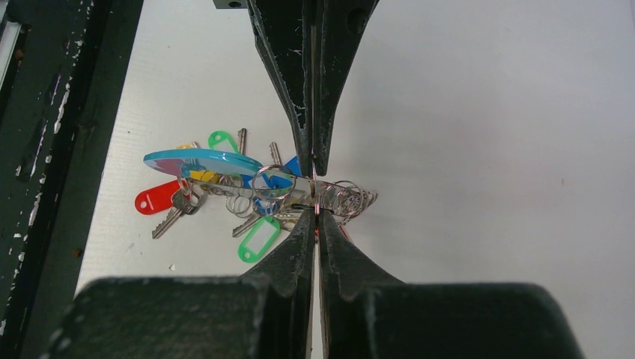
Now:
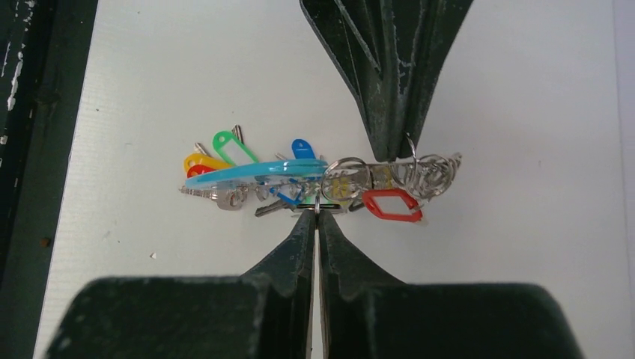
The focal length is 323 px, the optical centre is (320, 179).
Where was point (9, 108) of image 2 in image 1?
[55, 132]
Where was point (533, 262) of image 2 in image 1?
[561, 286]
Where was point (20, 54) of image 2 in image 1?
[68, 85]
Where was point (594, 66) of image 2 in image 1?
[617, 84]
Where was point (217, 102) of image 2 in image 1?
[236, 124]
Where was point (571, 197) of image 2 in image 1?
[601, 218]
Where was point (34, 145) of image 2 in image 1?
[74, 164]
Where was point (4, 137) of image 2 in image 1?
[48, 157]
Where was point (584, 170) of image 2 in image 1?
[614, 190]
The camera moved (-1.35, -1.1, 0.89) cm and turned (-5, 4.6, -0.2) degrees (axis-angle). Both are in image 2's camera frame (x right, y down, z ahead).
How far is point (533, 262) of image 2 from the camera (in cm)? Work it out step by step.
Same point in image 1: (561, 286)
Lens distortion: small
Without the rotation = (561, 286) rotated by (5, -4.6, 0.2) degrees = (518, 252)
Shift in x = 518 - 533 = -15 px
Pixels from centre = 518 - 320 = 198 px
Depth = (focal length * move right - pixels from centre * move ahead) / shift = (323 * (-1.35) - 198 * 0.89) / (-15) = (-436.05 - 176.22) / (-15) = -612.27 / (-15) = 40.8 cm
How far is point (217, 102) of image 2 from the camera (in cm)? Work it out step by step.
Same point in image 1: (236, 124)
Lens distortion: small
Without the rotation = (236, 124) rotated by (5, -4.6, 0.2) degrees = (206, 92)
Shift in x = 206 - 217 = -11 px
Pixels from centre = 206 - 320 = -114 px
Depth = (focal length * move right - pixels from centre * move ahead) / shift = (323 * (-1.35) - (-114) * 0.89) / (-11) = (-436.05 - (-101.46)) / (-11) = -334.59 / (-11) = 30.4 cm
